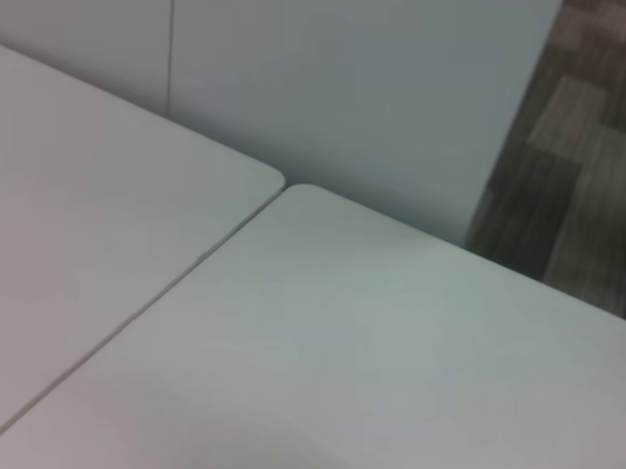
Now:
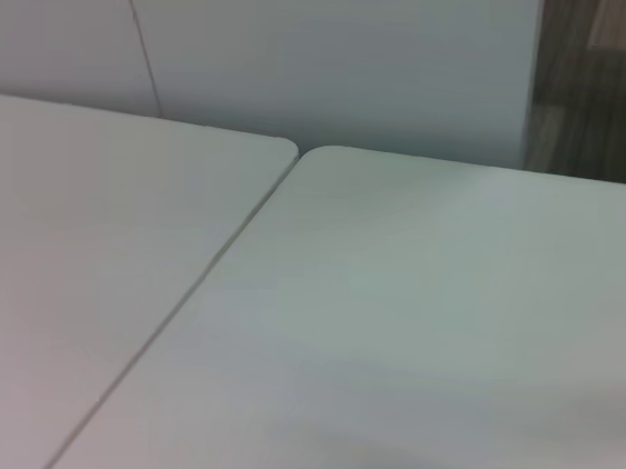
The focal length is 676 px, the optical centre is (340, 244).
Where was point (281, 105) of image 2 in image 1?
[279, 138]
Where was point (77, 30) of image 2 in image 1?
[114, 20]
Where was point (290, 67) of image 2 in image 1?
[297, 111]
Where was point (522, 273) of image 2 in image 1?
[447, 334]
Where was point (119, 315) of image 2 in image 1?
[112, 284]
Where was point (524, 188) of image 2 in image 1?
[462, 265]
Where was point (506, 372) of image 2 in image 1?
[421, 408]
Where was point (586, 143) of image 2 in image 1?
[506, 228]
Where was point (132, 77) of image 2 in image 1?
[152, 74]
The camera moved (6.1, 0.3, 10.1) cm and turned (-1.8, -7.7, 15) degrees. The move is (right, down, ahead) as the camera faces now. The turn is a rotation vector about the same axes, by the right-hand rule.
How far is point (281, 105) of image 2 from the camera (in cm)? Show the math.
Match in image 1: (279, 138)
Lens distortion: small
Corrected for the turn = (279, 138) rotated by (1.8, 7.7, -15) degrees = (341, 125)
Parallax in x = 341 - 281 = 60 px
Pixels from centre = 341 - 340 = 1 px
Depth = (focal length * move right - pixels from centre * move ahead) / parallax = (676 * 6.1 - 1 * 10.1) / 60 = (4123.6 - 10.1) / 60 = 4113.5 / 60 = 68.6 cm
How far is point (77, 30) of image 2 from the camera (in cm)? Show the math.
Match in image 1: (114, 20)
Lens distortion: small
Corrected for the turn = (114, 20) rotated by (1.8, 7.7, -15) degrees = (158, 59)
Parallax in x = 158 - 77 = 81 px
Pixels from centre = 158 - 340 = -182 px
Depth = (focal length * move right - pixels from centre * move ahead) / parallax = (676 * 6.1 - (-182) * 10.1) / 81 = (4123.6 - (-1838.2)) / 81 = 5961.8 / 81 = 73.6 cm
